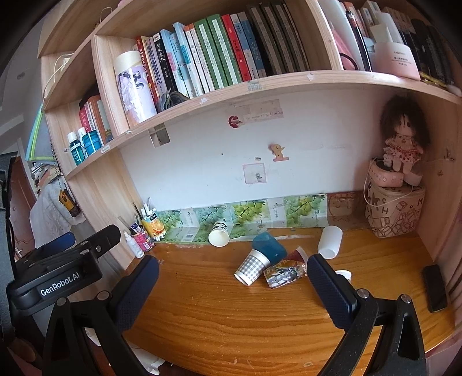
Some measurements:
Q1. Give me the longest visible dimension of the white paper cup at (x=255, y=263). Tell me briefly.
A1. Best guess, 9.5 cm.

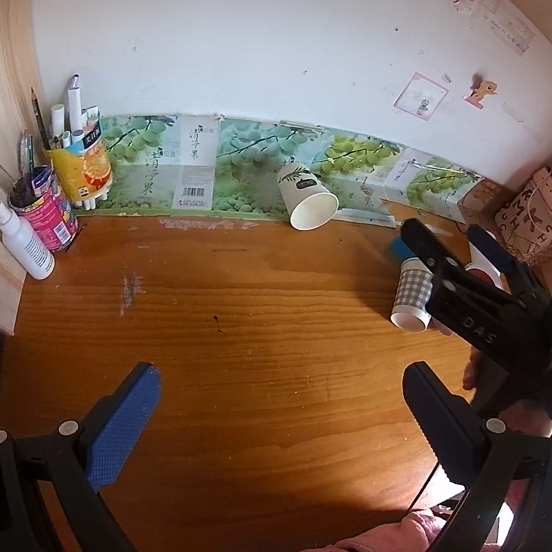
Q2. Give me the longest visible dimension of the cup at (x=308, y=200). Tell me briefly.
A2. Best guess, 9.8 cm.

